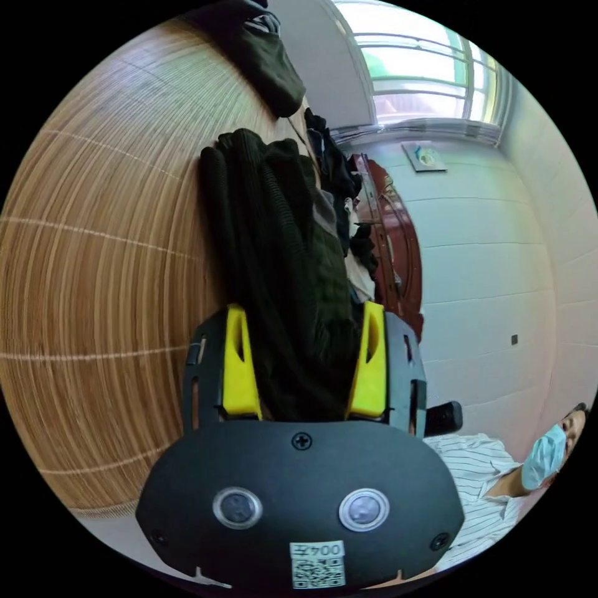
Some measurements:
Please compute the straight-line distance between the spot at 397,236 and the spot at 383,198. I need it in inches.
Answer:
About 21.8in, straight-line.
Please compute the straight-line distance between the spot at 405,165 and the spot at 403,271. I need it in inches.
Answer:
About 64.5in, straight-line.
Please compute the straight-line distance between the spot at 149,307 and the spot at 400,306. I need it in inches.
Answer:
About 77.5in, straight-line.
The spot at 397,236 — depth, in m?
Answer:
Roughly 1.752m from the viewpoint.
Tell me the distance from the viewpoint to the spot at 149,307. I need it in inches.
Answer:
Depth: 4.0in.
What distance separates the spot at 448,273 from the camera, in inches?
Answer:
The depth is 62.4in.
